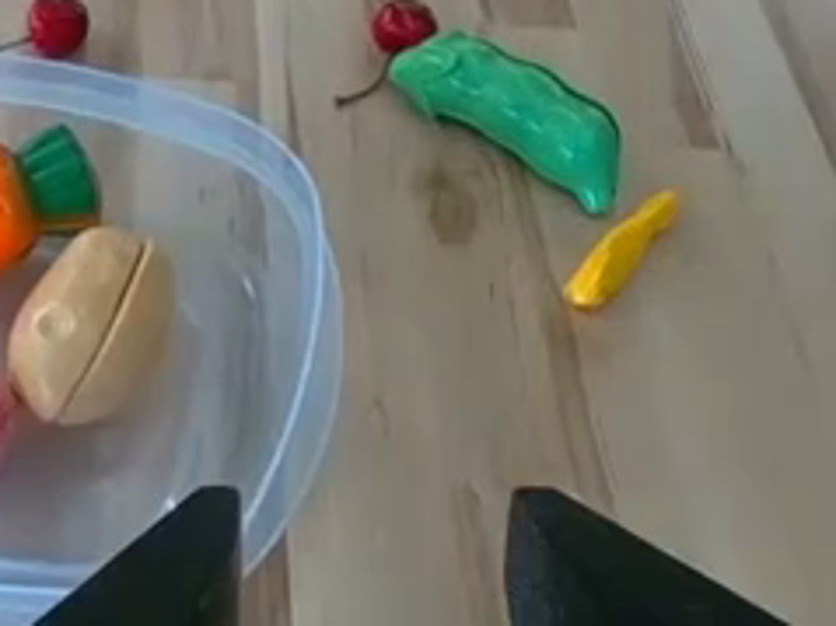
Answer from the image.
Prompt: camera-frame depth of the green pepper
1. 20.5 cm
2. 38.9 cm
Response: 2. 38.9 cm

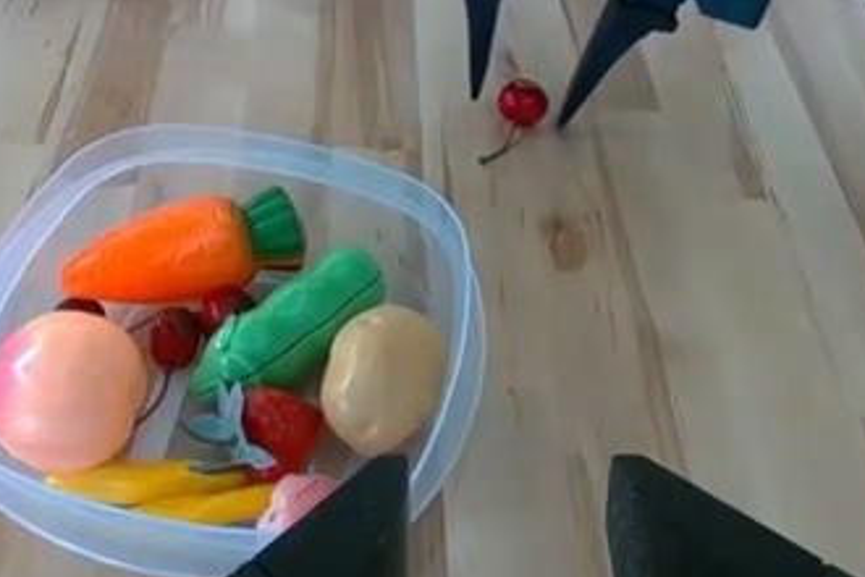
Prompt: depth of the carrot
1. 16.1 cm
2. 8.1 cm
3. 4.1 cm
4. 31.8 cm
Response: 4. 31.8 cm

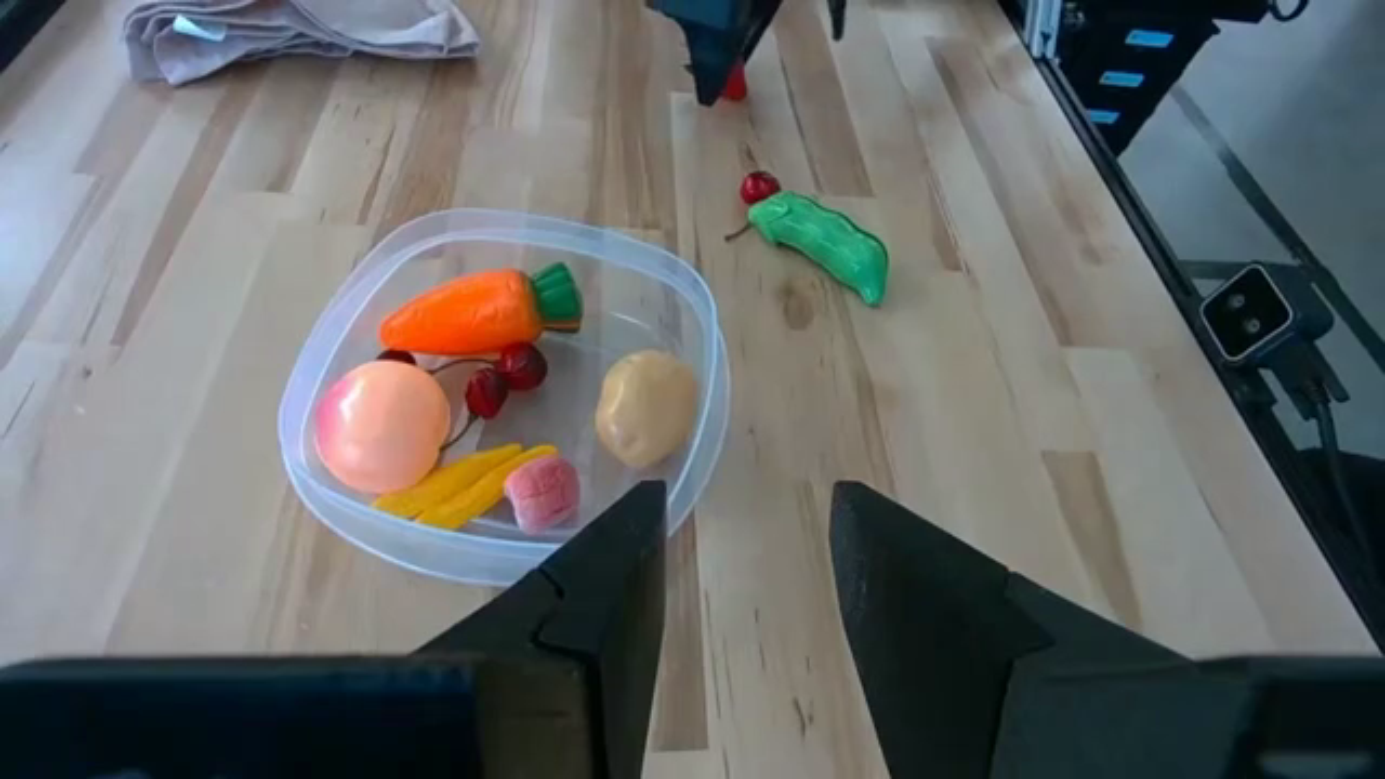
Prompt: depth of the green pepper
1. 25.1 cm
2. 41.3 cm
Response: 2. 41.3 cm

